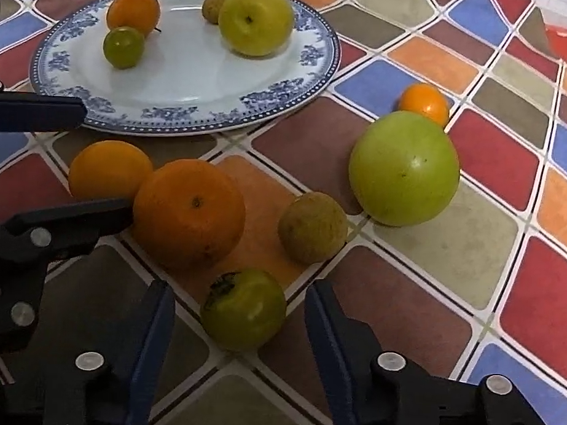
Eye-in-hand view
Work out how far the patterned cloth located at x=559, y=276 is from the camera's viewpoint. I need it in cm. Return JSON.
=> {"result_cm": 14.6}
Does the orange fruit located at x=188, y=209 measure wider than 9.3 cm across? Return JSON.
=> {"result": false}
